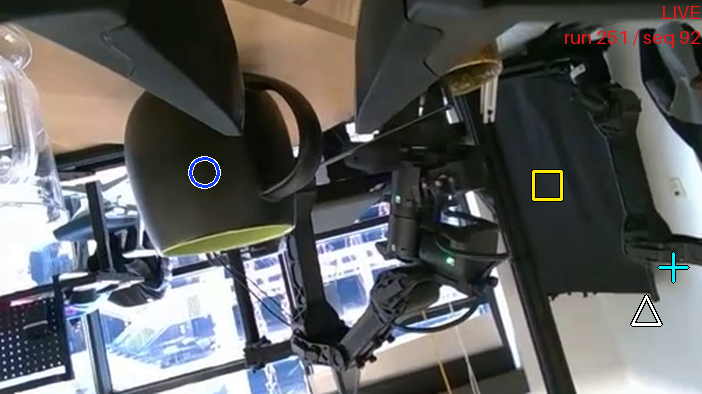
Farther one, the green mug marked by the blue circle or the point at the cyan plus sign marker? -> point at the cyan plus sign marker
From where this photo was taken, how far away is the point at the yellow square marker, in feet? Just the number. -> 10.3
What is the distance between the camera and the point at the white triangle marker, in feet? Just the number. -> 10.2
